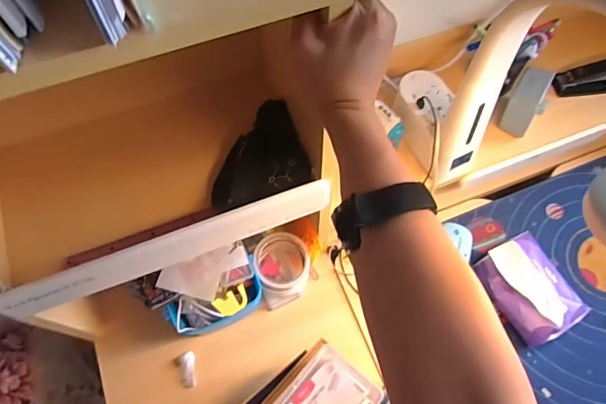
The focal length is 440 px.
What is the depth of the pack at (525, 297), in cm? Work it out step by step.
Edges: (493, 247), (562, 334)
Actual size ≈ 17.8 cm
Size in pixels = √((562 − 493)² + (334 − 247)²) = 111 px
Distance from the camera = focal length × actual size ÷ size in pixels = 440 × 17.8 ÷ 111 = 70.6 cm
